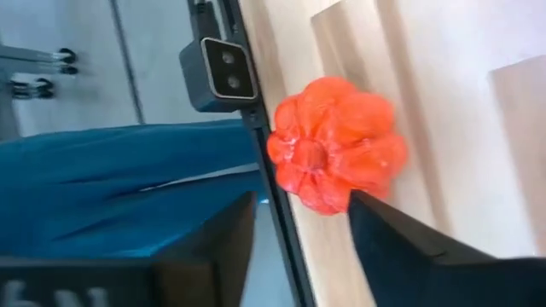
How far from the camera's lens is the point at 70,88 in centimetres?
208.4

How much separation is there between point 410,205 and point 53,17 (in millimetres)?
2846

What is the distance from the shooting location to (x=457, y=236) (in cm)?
15.9

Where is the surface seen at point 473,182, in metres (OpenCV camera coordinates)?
(0.108, 0.015, 0.152)

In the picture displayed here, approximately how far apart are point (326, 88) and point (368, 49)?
0.176 ft

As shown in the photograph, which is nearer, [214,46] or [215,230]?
[215,230]

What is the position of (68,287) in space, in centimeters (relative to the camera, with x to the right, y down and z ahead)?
(-2.6, 1.6, 3.4)

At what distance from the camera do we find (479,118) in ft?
0.481

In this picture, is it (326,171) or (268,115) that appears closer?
(326,171)

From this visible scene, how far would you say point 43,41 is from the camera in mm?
2240

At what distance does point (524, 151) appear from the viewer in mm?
138

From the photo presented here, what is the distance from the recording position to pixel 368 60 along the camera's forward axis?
0.574 feet

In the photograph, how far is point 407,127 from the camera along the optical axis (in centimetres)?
16.7

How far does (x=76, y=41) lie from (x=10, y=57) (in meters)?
0.398

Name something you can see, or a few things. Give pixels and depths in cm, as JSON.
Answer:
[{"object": "pepper", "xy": [335, 146], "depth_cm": 13.6}]

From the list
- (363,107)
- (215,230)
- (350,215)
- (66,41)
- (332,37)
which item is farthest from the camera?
(66,41)

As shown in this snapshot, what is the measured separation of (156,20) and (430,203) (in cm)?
161.2

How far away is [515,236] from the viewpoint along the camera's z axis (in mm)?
144
